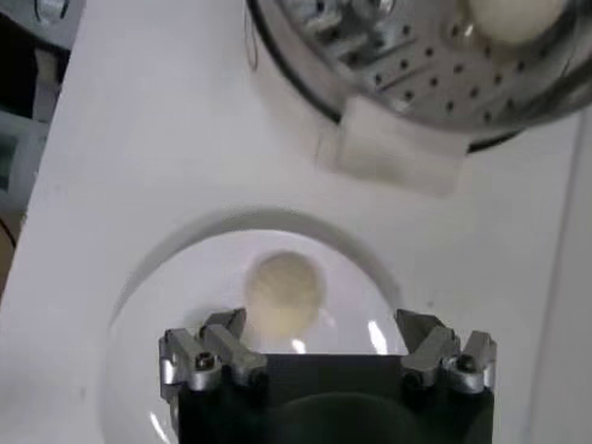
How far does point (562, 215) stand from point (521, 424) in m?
0.25

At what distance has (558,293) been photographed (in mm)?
465

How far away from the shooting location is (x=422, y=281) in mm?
456

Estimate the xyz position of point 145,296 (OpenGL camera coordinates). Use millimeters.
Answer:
(-150, -74, -400)

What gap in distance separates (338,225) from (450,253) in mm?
138

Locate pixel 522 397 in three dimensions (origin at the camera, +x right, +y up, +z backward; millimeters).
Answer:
(268, -207, -461)

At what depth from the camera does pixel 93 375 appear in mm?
404

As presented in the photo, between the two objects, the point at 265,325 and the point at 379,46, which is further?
the point at 265,325

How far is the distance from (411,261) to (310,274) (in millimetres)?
120

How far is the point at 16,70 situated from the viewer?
0.85 metres

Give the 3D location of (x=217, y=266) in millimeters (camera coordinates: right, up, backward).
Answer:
(-81, -46, -416)

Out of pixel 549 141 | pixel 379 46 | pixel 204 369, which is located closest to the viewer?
pixel 204 369

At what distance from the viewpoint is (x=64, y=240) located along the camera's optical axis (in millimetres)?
411

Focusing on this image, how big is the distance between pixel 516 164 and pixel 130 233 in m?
0.45

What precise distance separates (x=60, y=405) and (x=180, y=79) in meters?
0.36

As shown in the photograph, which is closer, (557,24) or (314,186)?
(557,24)

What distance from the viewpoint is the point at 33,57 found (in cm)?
87.5

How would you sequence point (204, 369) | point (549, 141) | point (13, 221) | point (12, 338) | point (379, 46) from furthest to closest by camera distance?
point (13, 221) > point (549, 141) > point (12, 338) > point (379, 46) > point (204, 369)

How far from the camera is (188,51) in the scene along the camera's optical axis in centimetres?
43.8

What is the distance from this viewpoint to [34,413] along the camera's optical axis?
1.297ft

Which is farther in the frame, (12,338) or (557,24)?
(12,338)

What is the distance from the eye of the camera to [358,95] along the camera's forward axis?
245 mm

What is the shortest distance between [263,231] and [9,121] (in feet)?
2.67
